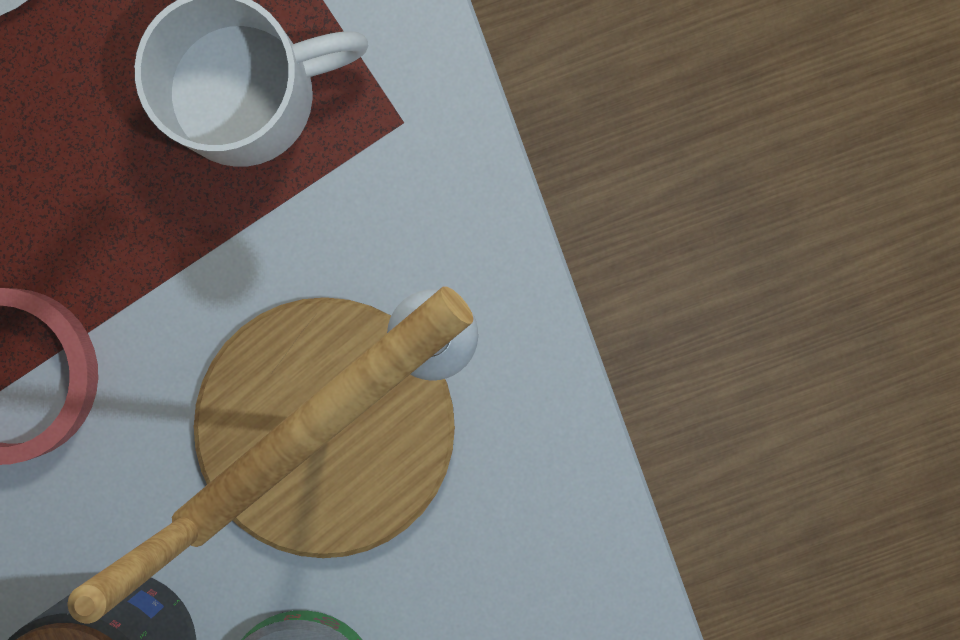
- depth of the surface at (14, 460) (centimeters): 82.1
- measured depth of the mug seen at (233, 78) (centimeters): 84.0
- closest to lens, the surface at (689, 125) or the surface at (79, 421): surface at (79, 421)
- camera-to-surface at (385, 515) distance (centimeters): 83.2
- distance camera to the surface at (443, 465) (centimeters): 83.2
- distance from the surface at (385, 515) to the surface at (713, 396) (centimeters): 69.1
